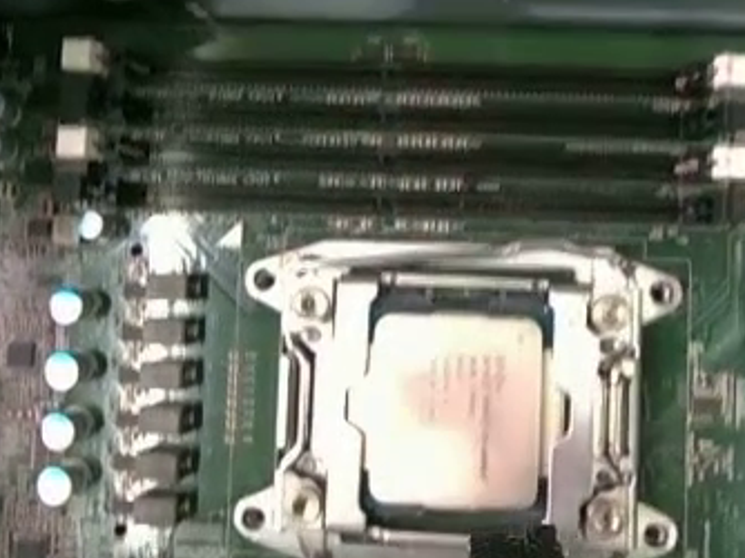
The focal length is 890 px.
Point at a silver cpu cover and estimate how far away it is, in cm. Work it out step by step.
Location: (458, 393)
Edge pixels: (279, 403), (638, 409)
Apparent size = √((638 - 279)² + (409 - 403)²) = 359 px
Real size ≈ 8.2 cm
Distance = focal length × real size / apparent size = 890 × 8.2 / 359 = 20.3 cm
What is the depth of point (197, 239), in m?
0.213
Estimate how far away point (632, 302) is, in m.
0.204
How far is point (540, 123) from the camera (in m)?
0.211
